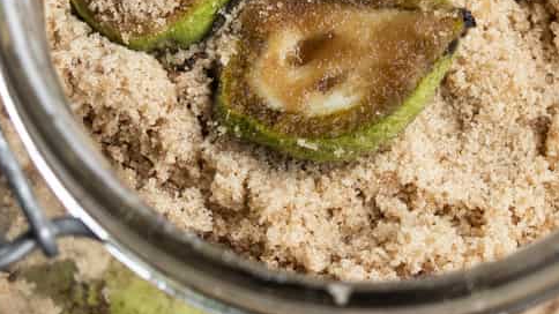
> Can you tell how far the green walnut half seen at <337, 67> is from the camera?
0.311 metres
